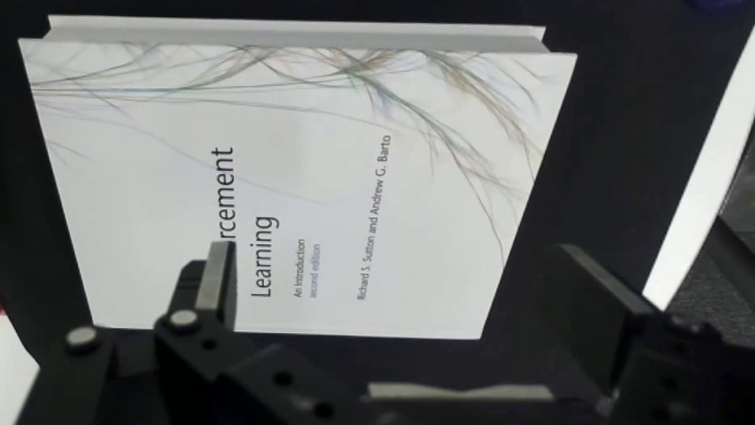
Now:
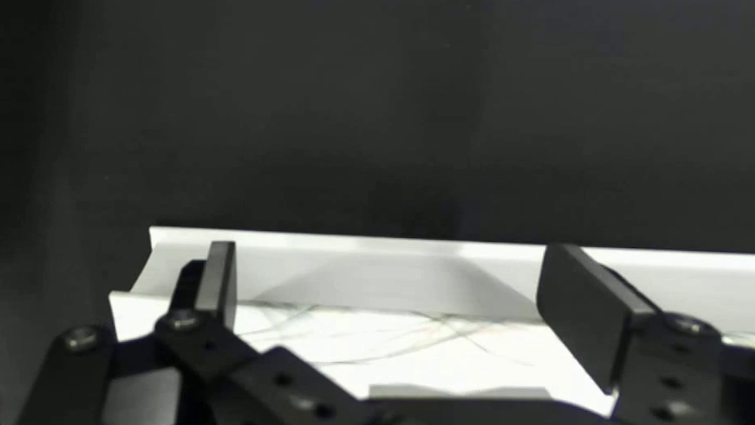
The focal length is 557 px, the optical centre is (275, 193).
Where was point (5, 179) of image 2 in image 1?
out of view
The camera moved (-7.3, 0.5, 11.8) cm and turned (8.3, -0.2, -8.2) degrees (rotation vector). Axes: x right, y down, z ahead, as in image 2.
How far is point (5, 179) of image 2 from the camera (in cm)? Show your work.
Same point in image 1: out of view, so can't triangulate
Estimated depth ≈ 20.5 cm
